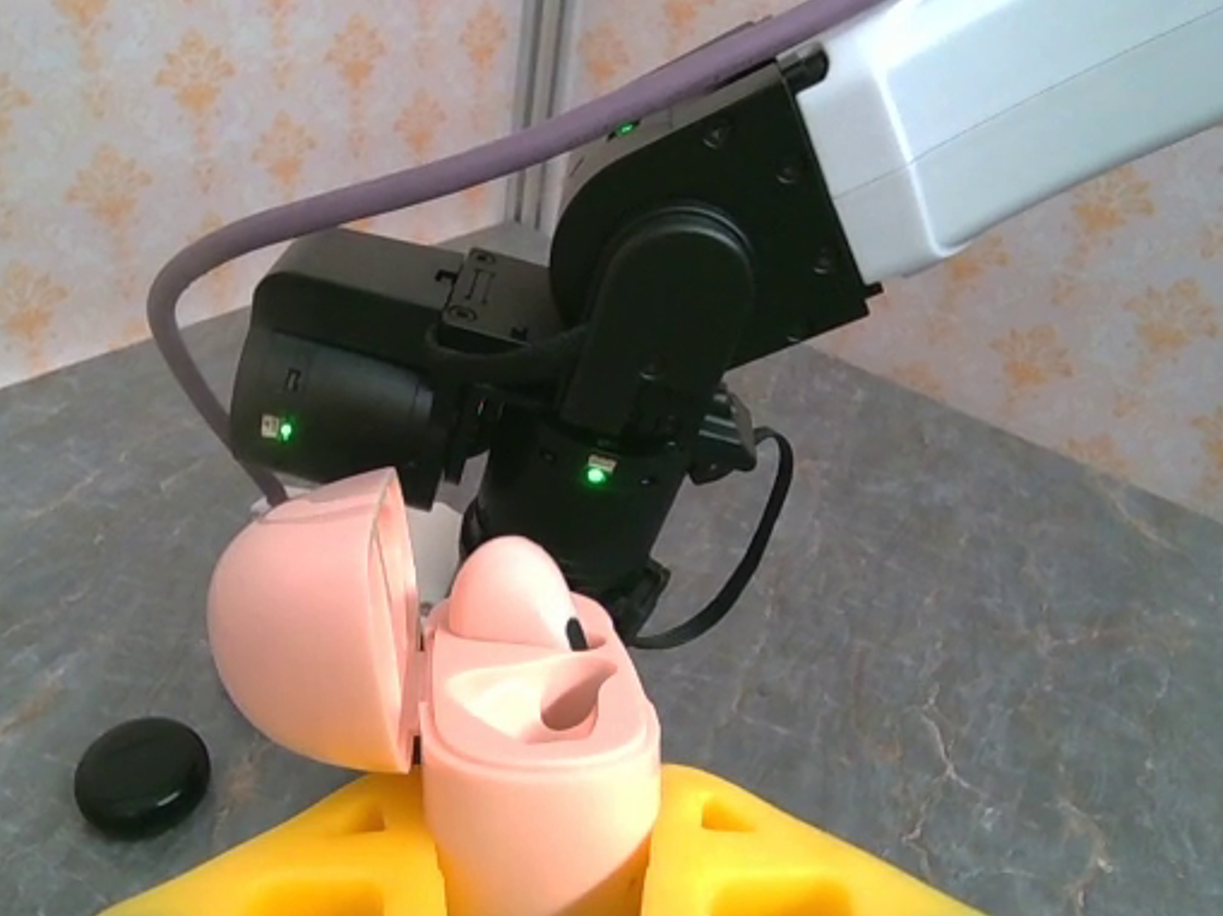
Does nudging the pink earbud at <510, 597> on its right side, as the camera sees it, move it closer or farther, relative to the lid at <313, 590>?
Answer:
closer
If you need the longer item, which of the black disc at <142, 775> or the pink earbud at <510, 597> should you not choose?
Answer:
the pink earbud
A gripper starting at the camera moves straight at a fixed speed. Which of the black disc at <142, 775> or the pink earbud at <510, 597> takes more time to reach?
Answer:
the black disc
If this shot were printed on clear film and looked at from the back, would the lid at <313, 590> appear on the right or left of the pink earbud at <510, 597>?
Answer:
right
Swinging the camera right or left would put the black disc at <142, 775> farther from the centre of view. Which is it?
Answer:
right
